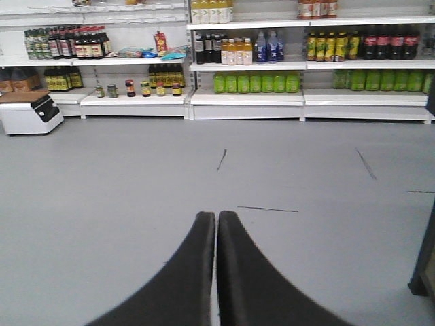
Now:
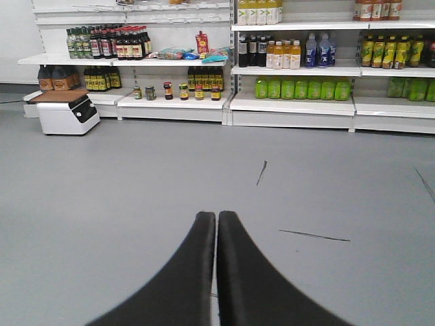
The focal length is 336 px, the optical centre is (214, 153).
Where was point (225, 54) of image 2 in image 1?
[183, 52]
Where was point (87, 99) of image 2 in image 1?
[49, 99]
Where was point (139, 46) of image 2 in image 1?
[99, 46]
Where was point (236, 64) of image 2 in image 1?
[194, 62]
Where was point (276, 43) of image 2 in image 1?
[229, 40]
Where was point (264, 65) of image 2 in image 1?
[220, 61]
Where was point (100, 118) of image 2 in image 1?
[64, 117]
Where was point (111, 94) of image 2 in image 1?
[73, 93]
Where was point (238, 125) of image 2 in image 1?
[199, 119]
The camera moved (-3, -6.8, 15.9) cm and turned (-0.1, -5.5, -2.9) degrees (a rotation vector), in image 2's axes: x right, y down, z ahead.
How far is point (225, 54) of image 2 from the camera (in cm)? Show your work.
Same point in image 1: (183, 52)
Lens distortion: small
Without the rotation = (183, 52) rotated by (0.1, 5.5, 2.9) degrees = (220, 51)
Disparity in x = 220 − 225 = -5 px, too small to triangulate
Estimated depth ≈ 258.0 cm
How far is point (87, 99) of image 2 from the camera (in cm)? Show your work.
Same point in image 1: (49, 99)
Lens distortion: small
Without the rotation = (49, 99) rotated by (0.1, 5.5, 2.9) degrees = (90, 93)
Disparity in y = 93 − 99 = -6 px, too small to triangulate
Estimated depth ≈ 271.3 cm
